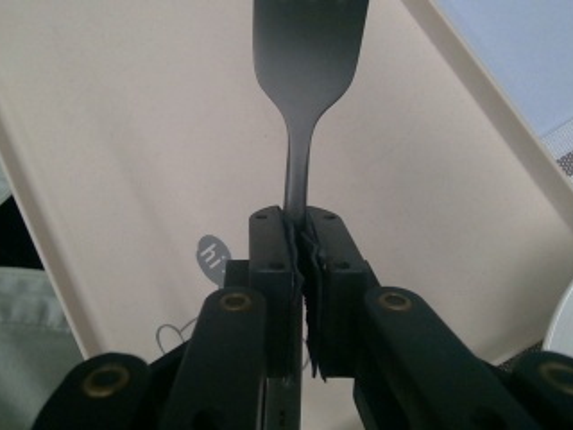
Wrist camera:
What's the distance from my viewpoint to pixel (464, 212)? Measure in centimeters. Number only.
22.3

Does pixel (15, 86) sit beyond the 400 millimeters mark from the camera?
nope

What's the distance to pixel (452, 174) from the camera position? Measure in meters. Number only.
0.227

